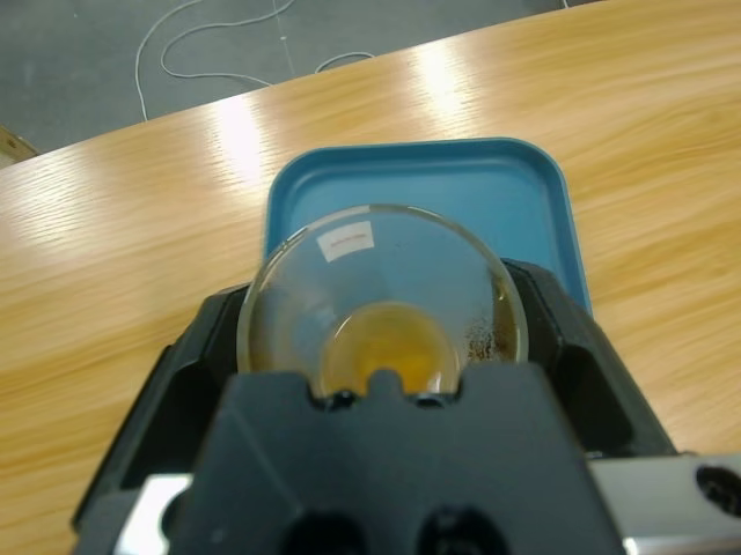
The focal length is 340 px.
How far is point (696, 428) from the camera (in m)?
0.16
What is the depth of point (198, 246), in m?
0.21
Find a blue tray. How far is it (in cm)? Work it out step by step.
Location: (500, 187)
Opposite edges: (276, 176), (574, 228)
Size in pixels = √((574 − 276)² + (228 − 176)²) = 303 px
True size ≈ 17.3 cm
Distance from the camera = focal length × true size / size in pixels = 340 × 17.3 / 303 = 19.4 cm
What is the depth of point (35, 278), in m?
0.21
